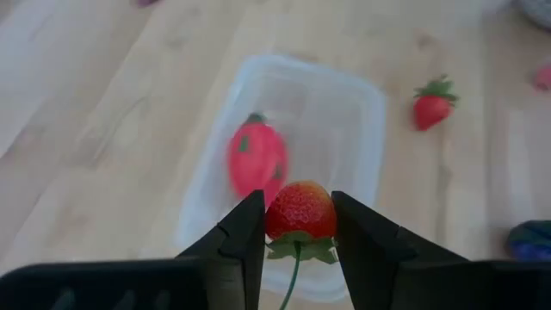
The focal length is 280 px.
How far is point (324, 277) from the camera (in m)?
0.176
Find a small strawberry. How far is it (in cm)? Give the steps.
Position in the image: (435, 103)
Endpoints: (424, 87), (443, 119)
Apparent size = sqrt((443 - 424)^2 + (119 - 87)^2) = 37 px
Actual size: about 3.4 cm
Distance from the camera = focal length * actual size / apparent size = 280 * 3.4 / 37 = 25.7 cm
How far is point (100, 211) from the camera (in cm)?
22.3
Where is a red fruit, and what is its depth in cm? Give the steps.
Position in the image: (256, 151)
Endpoints: (237, 191), (277, 132)
Apparent size = sqrt((277 - 237)^2 + (191 - 132)^2) = 71 px
Actual size: about 5.4 cm
Distance from the camera = focal length * actual size / apparent size = 280 * 5.4 / 71 = 21.3 cm
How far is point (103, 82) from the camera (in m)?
0.267
